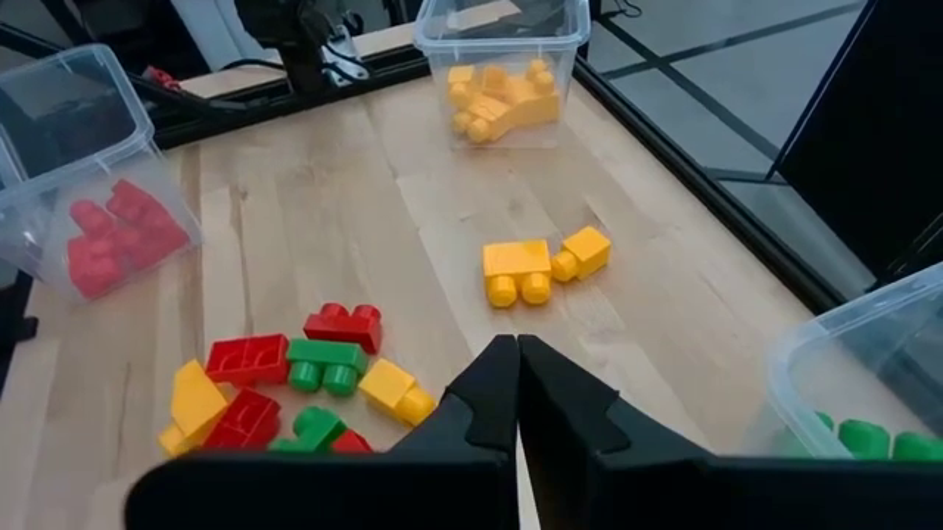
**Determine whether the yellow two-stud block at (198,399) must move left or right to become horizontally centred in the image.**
right

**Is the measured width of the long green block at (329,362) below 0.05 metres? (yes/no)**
yes

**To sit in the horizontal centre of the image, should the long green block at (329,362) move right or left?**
right

